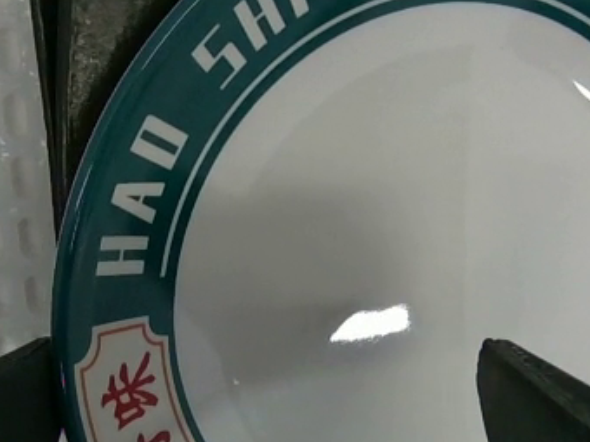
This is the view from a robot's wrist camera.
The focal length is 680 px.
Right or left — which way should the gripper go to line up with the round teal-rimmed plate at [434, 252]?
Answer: right
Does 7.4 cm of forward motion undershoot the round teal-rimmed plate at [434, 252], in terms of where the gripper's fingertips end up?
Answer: No.
